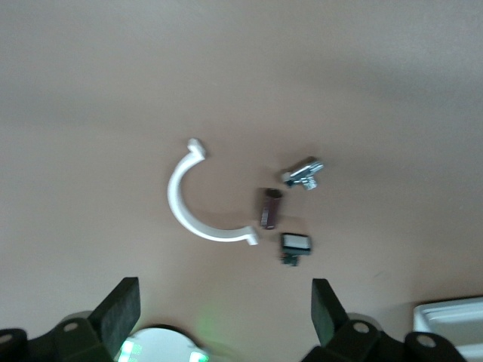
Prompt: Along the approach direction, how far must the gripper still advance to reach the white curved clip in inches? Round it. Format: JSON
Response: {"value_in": 13}

